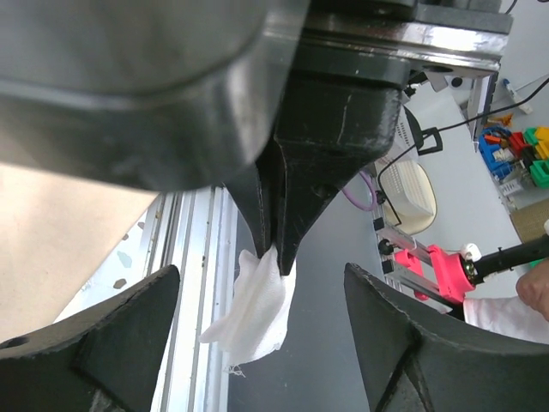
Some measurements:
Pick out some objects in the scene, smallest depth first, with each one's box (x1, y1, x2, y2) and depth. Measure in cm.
white plastic basket: [381, 160, 435, 217]; 118.2 cm
red plastic toy: [510, 132, 531, 158]; 227.5 cm

